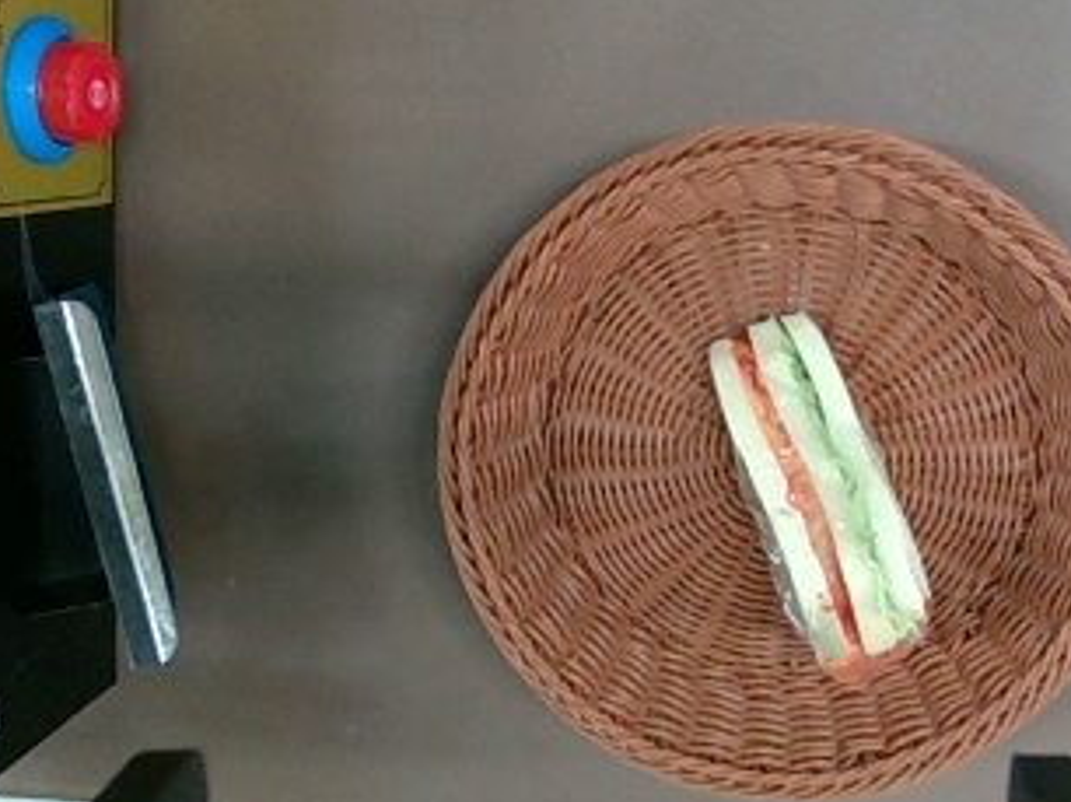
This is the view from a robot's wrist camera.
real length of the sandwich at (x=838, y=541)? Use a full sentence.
The maximum extent of the sandwich at (x=838, y=541) is roughly 148 mm.

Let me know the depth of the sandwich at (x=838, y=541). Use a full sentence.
The camera is separated from the sandwich at (x=838, y=541) by 537 mm.

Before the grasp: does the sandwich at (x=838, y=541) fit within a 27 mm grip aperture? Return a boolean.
false

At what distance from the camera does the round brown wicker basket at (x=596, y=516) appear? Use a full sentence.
In this image, the depth of the round brown wicker basket at (x=596, y=516) is roughly 620 mm.

